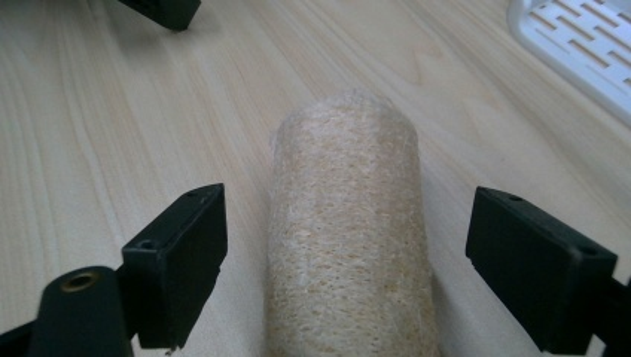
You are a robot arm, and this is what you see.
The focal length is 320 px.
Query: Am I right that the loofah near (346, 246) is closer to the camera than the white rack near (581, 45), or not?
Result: yes
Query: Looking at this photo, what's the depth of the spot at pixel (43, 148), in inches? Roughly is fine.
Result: 6 inches
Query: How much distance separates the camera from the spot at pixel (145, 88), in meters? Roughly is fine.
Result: 0.17 meters
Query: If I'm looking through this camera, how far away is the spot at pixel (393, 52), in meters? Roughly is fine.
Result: 0.17 meters
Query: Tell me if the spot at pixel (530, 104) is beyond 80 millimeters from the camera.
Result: yes
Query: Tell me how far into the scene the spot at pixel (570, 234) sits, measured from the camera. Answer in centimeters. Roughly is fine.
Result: 7 centimeters
